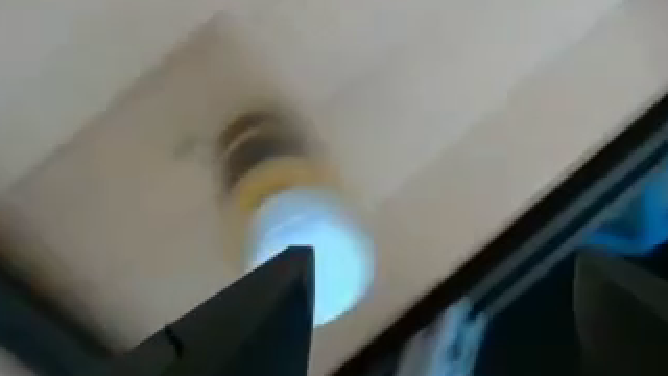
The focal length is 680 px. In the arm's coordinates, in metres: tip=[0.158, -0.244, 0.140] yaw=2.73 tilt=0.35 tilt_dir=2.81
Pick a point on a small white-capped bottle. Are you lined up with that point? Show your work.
Small white-capped bottle: pixel (291, 220)
Spot straight below the gripper: (267, 90)
Offset right in the image ≈ -0.014 m, after correcting for the viewing angle (in raw pixels, the point is right of the landing spot)
Offset up in the image ≈ -0.010 m
Image right, in the arm's axes = (cos(yaw), sin(yaw)) = (cos(2.73), sin(2.73)) = (-0.916, 0.400)
Image up, in the arm's axes = (-sin(yaw), cos(yaw)) = (-0.400, -0.916)
Move = offset right × image right + offset up × image up = -0.014 × (-0.916, 0.400) + (-0.010) × (-0.400, -0.916) = (0.017, 0.004) m
Target = tip + move = (0.158, -0.244) + (0.017, 0.004) = (0.175, -0.240) m
Length of the move = √(0.017² + 0.004²) = 0.017 m
Lined up (within 0.02 m)? 0.017 < 0.02, so yes
